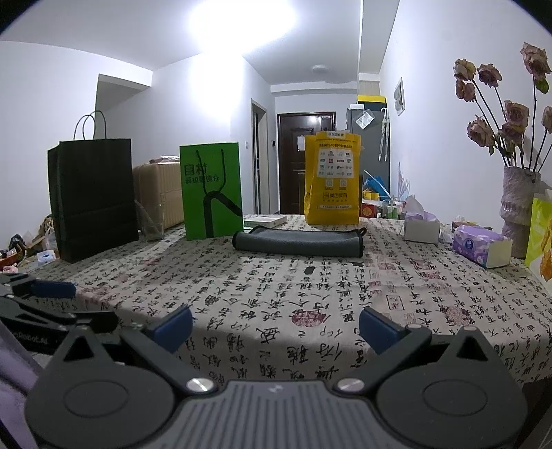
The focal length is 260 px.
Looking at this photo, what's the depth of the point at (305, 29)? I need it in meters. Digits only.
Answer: 2.281
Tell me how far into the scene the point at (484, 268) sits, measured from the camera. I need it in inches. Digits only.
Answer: 16.7
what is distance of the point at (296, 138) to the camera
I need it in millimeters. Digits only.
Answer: 4829
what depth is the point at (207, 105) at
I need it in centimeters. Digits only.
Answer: 293.1
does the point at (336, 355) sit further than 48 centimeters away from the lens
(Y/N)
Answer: N
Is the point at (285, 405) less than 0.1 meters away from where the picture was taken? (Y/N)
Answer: Y
